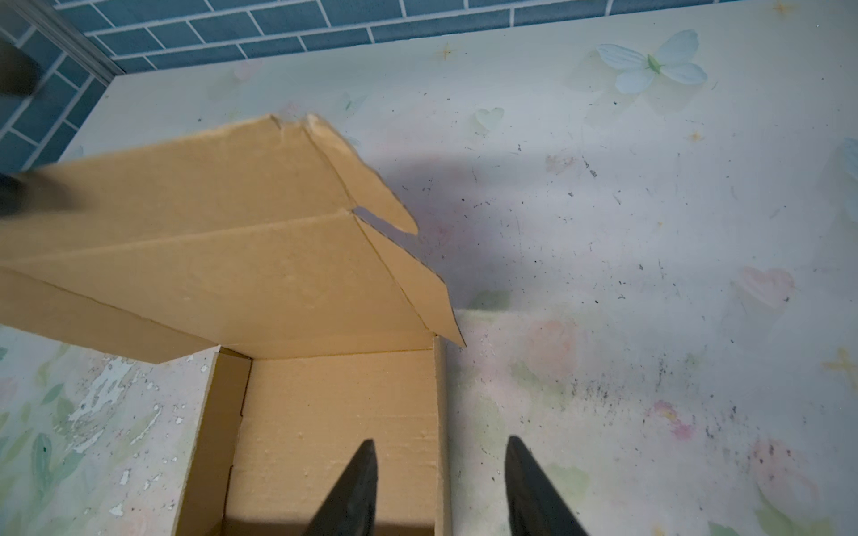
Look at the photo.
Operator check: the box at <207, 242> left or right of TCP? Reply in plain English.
Horizontally, the box at <207, 242> is offset from the gripper to the left.

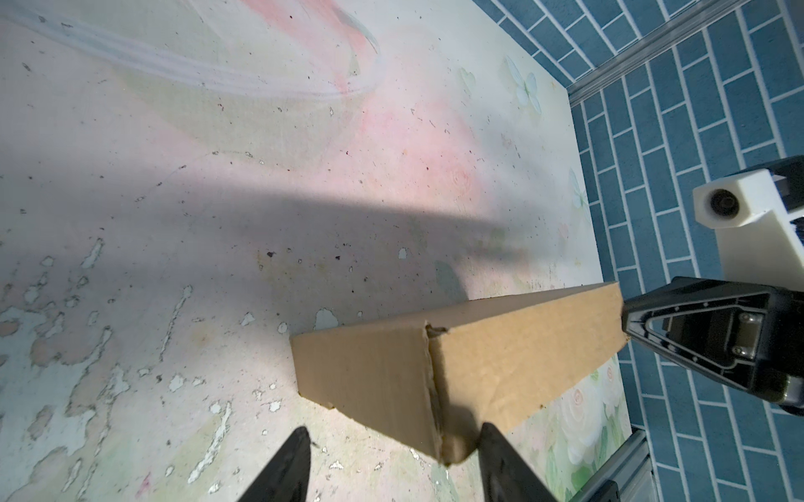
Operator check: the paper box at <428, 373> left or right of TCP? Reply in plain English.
Horizontally, the paper box at <428, 373> is offset from the gripper to the right.

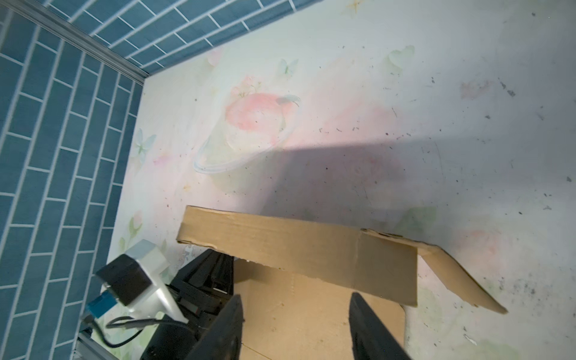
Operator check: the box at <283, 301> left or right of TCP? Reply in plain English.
Horizontally, the box at <283, 301> is offset from the gripper to the left.

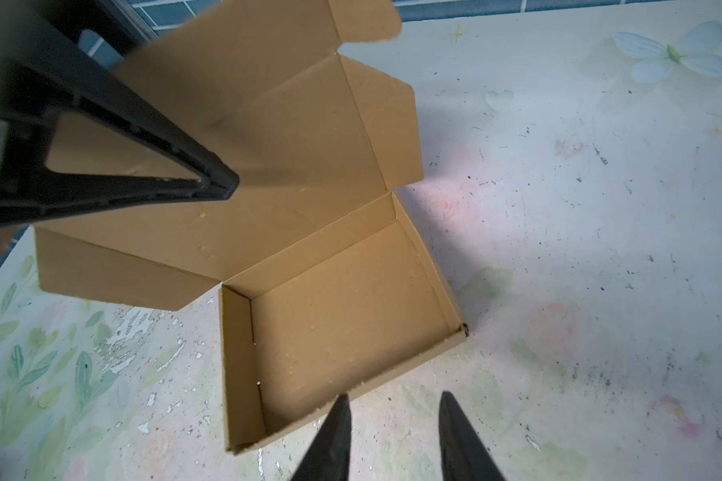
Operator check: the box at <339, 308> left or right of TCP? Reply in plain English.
Horizontally, the box at <339, 308> is offset from the gripper to the left.

